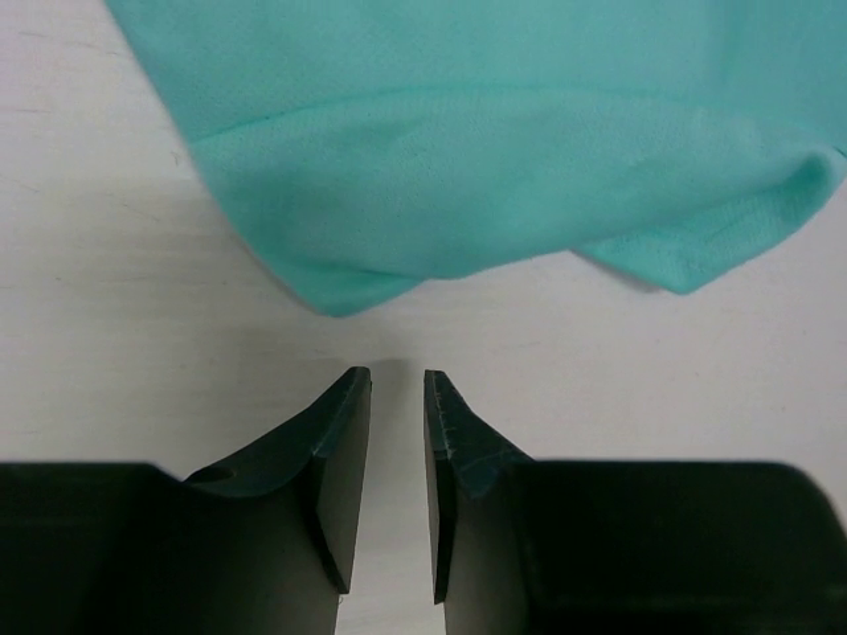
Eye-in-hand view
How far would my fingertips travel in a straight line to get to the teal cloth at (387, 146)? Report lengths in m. Approximately 0.064 metres.
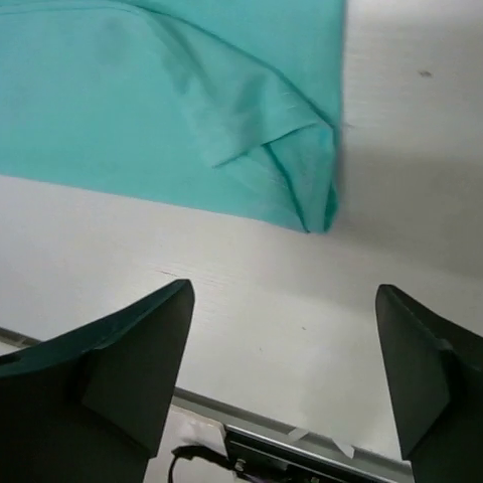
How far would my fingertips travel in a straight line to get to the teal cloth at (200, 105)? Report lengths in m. Approximately 0.105 metres.
